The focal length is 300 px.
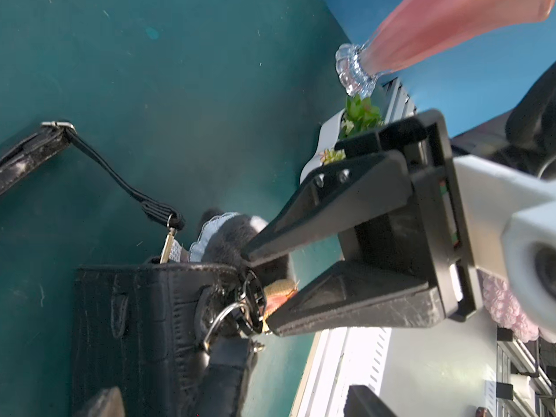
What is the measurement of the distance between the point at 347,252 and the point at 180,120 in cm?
19.2

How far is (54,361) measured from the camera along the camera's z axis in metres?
0.179

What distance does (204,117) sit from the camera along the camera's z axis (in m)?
0.296

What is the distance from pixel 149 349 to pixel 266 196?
222mm

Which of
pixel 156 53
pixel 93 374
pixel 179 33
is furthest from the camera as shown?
pixel 179 33

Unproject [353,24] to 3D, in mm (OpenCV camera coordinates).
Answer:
(128, -305, 553)

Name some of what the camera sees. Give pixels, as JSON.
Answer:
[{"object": "pink glass vase", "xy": [459, 1]}]

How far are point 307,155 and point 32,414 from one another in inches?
13.81

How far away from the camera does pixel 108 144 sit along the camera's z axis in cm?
22.7

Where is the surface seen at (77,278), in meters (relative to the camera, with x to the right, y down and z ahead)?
(-0.143, 0.047, 0.191)

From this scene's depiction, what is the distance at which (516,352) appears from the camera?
693 mm

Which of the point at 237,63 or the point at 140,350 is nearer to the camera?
the point at 140,350

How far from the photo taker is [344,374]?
1.193 feet

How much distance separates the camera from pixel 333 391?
1.144 ft

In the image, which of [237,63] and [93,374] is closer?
[93,374]

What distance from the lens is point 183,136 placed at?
27.6 cm

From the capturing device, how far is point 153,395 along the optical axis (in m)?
0.124

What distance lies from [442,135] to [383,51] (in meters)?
0.364
